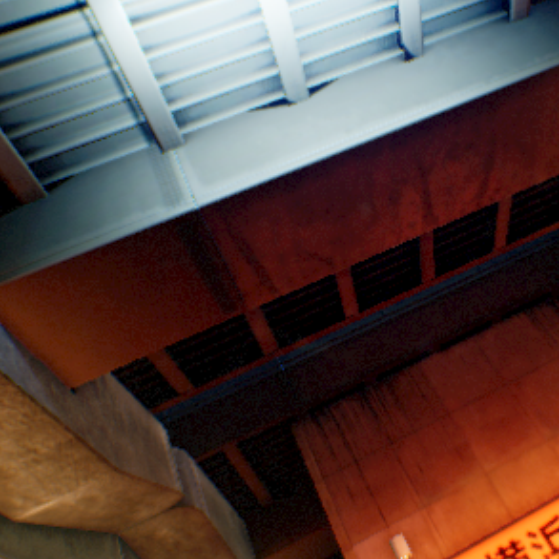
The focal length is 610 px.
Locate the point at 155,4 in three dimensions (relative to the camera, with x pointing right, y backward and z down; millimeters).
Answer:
(-1344, -7309, -3155)

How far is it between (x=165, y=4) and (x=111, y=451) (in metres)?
5.96

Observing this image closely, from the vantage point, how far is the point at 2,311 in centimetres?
765

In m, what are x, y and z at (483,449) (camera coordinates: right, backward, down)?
(4.33, -12.32, 3.56)

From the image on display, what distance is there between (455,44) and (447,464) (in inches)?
327

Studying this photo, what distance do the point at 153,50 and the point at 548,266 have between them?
1127 cm

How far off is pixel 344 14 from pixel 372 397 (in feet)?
28.1

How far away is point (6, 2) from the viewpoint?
22.7 feet

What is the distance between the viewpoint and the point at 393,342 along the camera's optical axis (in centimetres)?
1459

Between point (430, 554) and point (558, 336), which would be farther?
point (558, 336)

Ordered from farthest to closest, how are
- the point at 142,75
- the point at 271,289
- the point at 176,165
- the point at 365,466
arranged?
the point at 365,466
the point at 271,289
the point at 176,165
the point at 142,75

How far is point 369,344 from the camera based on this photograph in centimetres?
1474

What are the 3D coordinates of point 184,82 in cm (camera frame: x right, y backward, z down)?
(-113, -807, -251)

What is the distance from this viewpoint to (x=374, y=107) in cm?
787

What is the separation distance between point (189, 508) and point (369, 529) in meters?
3.54

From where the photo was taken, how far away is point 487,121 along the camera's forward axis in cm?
789

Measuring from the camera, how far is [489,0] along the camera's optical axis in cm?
847

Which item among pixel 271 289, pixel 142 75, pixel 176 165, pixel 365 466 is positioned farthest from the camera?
pixel 365 466

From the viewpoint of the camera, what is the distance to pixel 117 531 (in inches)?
481

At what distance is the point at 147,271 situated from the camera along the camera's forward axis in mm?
7902

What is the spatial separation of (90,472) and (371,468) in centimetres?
601

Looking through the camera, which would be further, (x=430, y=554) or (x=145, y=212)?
(x=430, y=554)
